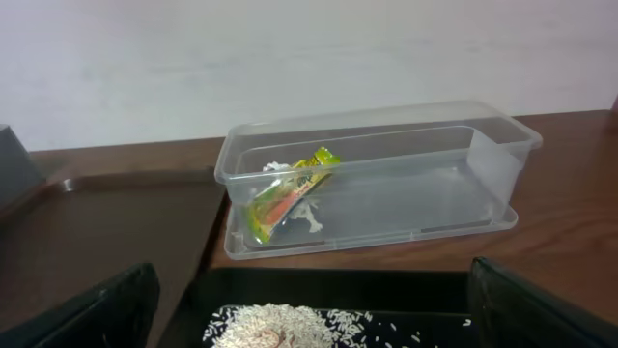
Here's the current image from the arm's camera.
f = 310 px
What's the straight-line gap from fingertip to the snack wrapper in millimeters? -> Approximately 241 mm.
